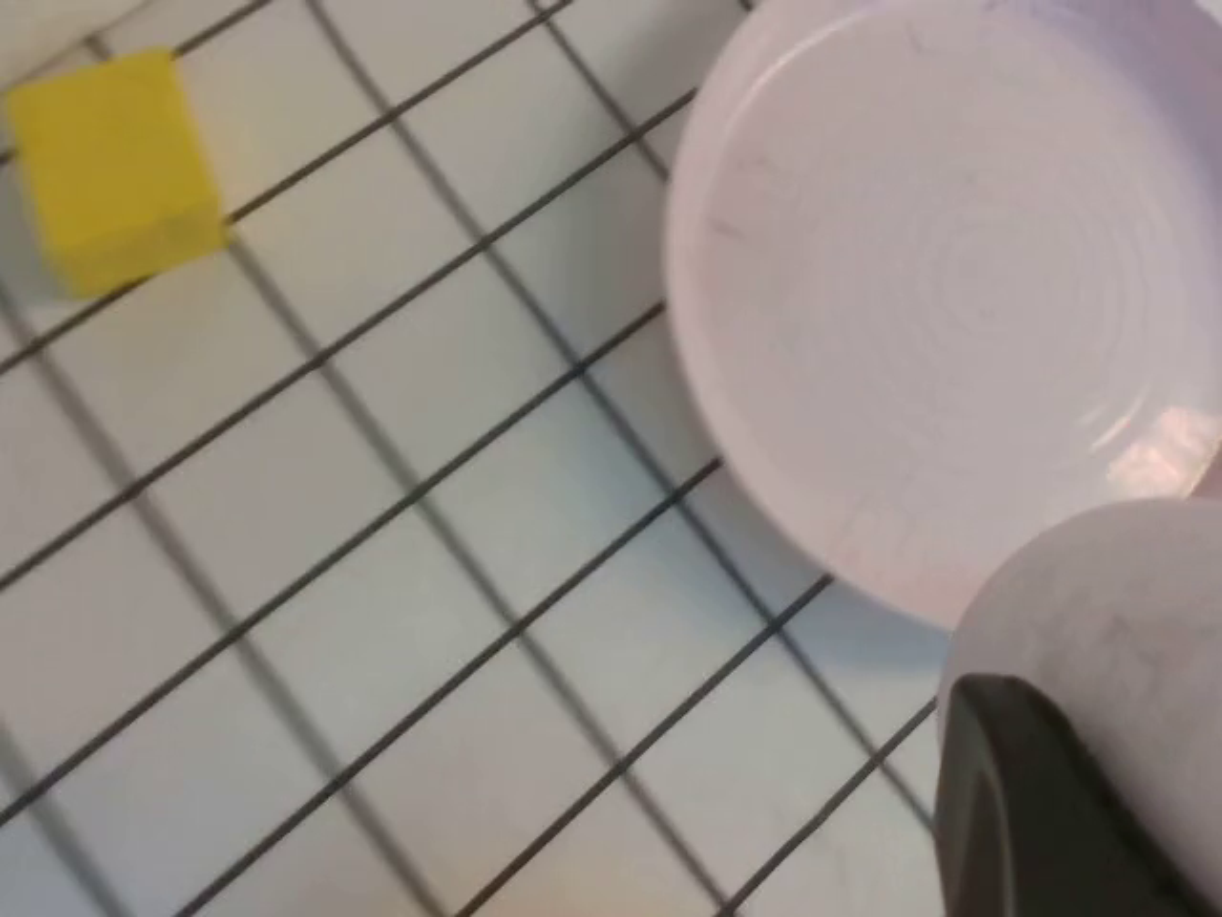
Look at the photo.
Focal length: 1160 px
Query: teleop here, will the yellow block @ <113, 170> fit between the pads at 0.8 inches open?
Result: no
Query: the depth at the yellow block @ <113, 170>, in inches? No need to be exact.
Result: 11
